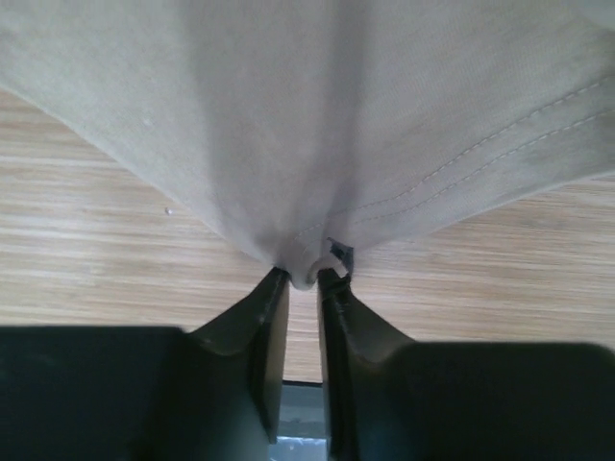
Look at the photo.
Which is further into the scene, pixel (283, 47) or pixel (581, 205)? Tell me briefly.
Pixel (581, 205) lies farther out.
Tell me how far into the scene pixel (448, 281) sits, measured from the camera. A rough figure will do. Tell me briefly.
Estimated at 6 inches.
How far is pixel (444, 430) from where the picture was taken? A rough figure will do. Tell me briefly.
It's about 1 inch away.
